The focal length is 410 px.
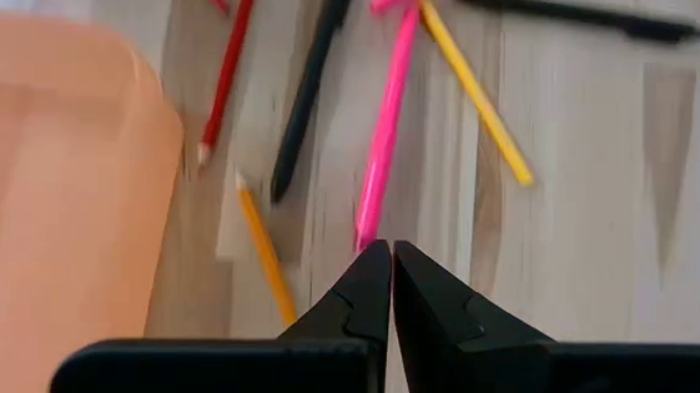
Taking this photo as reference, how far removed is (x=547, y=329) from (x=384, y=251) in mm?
160

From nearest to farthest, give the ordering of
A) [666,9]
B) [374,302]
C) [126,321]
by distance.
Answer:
1. [374,302]
2. [126,321]
3. [666,9]

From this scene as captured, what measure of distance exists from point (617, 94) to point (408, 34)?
123mm

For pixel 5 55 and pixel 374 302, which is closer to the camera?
pixel 374 302

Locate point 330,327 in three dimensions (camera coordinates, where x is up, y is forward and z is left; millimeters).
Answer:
(-20, 62, 3)

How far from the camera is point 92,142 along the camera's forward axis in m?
0.214

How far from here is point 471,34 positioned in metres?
0.224

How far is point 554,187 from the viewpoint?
0.712ft

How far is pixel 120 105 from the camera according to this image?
21.6 cm

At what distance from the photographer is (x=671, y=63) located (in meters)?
0.225

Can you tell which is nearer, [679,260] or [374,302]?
[374,302]

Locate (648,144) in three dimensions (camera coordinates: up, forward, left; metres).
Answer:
(0.029, 0.220, -0.168)

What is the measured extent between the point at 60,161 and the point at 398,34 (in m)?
0.193

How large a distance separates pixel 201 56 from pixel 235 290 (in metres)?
0.127

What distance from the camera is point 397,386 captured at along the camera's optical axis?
0.207 metres

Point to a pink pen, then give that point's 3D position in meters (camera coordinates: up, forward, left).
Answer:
[382, 150], at (0.024, 0.213, -0.017)

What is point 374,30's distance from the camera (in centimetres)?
22.3

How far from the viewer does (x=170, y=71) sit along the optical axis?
0.219 m
